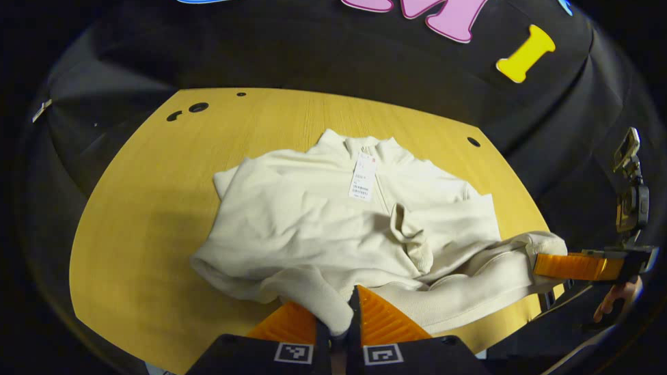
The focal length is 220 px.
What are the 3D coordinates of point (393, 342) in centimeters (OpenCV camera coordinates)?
(2.4, 7.1, 6.5)

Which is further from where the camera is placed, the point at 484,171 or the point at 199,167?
the point at 484,171

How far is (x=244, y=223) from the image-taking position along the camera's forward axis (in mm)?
267

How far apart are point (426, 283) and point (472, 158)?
1.531ft

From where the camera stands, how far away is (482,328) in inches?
8.13

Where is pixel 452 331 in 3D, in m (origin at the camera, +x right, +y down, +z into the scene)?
(0.161, 0.224, 0.204)

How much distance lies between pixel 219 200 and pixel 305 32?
43.0cm

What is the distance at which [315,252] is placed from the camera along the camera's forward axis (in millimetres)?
253

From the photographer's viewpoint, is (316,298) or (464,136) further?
(464,136)

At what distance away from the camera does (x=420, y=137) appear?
0.530 metres

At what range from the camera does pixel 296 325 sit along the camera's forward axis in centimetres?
8.1

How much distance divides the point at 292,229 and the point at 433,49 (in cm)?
55.3

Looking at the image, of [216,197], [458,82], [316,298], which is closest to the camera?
[316,298]

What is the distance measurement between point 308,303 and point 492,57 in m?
0.689

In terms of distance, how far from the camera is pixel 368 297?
0.362 feet

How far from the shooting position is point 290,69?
0.493 m

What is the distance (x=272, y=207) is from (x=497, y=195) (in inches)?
20.59

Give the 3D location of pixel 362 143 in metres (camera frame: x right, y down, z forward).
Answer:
(0.060, -0.104, 0.444)

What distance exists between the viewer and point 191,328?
16.7 cm

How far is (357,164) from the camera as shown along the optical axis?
1.292 ft

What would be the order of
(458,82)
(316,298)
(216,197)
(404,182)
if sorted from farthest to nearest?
(458,82), (404,182), (216,197), (316,298)

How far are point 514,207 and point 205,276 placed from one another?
66.7cm

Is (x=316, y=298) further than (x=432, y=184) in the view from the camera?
No
